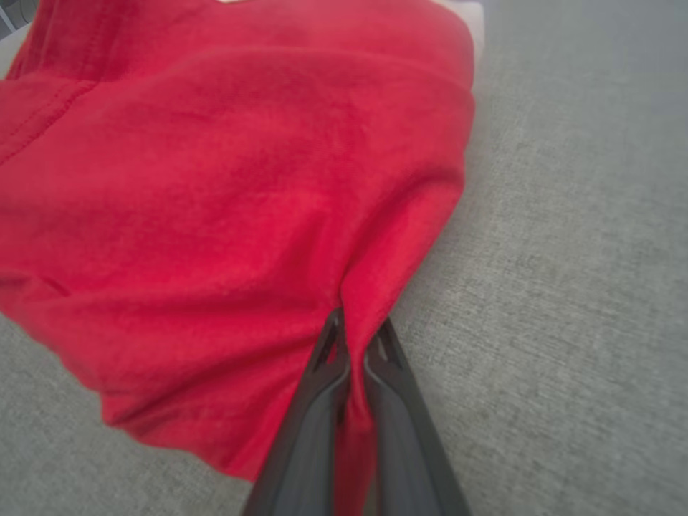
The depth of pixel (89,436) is 11.2 centimetres.
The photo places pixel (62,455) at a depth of 11.1 centimetres.
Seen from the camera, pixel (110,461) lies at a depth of 10.6 centimetres.
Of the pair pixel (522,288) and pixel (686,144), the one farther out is pixel (686,144).
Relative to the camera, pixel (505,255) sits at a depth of 11.5 centimetres.
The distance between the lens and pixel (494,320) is 10.3 centimetres.
